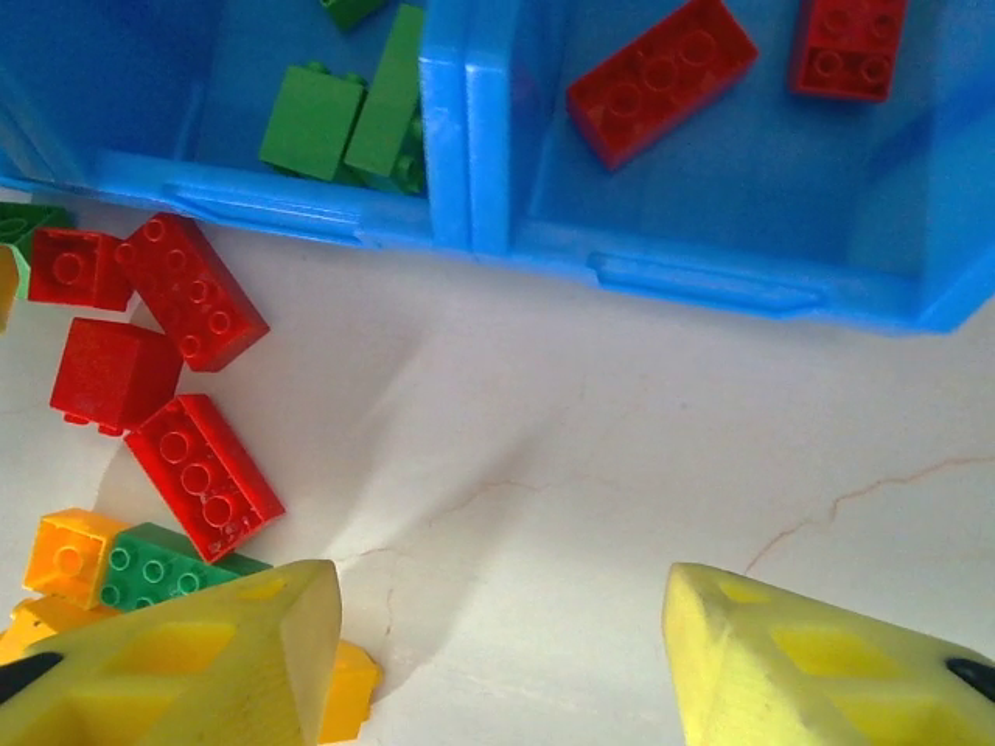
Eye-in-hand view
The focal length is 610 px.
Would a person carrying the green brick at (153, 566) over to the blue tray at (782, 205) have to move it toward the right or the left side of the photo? Right
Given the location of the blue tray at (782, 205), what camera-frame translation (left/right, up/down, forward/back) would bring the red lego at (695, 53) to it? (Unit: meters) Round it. Right 0.04 m; down 0.05 m; forward 0.02 m
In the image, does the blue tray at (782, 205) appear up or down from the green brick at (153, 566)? Up
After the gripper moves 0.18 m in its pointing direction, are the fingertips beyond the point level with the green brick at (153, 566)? Yes
